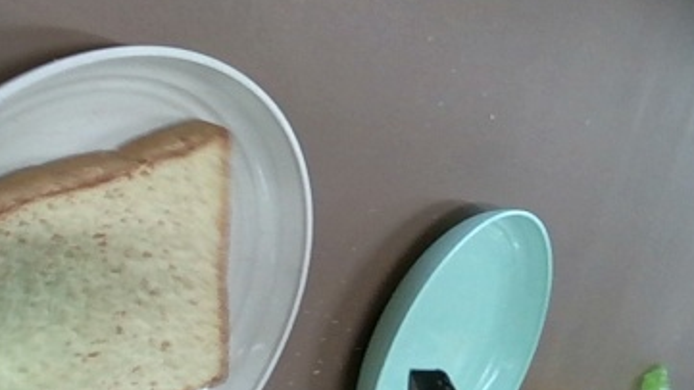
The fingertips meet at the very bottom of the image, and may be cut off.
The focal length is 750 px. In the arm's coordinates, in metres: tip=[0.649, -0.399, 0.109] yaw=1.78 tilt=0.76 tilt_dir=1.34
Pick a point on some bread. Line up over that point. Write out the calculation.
Bread: pixel (49, 298)
Spot straight below the gripper: (3, 222)
Error right in the image: about 0.011 m
Error up in the image: about -0.034 m
Image right, in the arm's axes = (cos(yaw), sin(yaw)) = (cos(1.78), sin(1.78)) = (-0.208, 0.978)
Image up, in the arm's axes = (-sin(yaw), cos(yaw)) = (-0.978, -0.208)
Move = error right * image right + error up * image up = 0.011 * (-0.208, 0.978) + (-0.034) * (-0.978, -0.208) = (0.031, 0.018) m
Target = tip + move = (0.649, -0.399) + (0.031, 0.018) = (0.680, -0.381) m
Length of the move = sqrt(0.031^2 + 0.018^2) = 0.036 m
Lined up to begin with (within 0.02 m)? 0.036 >= 0.02, so no
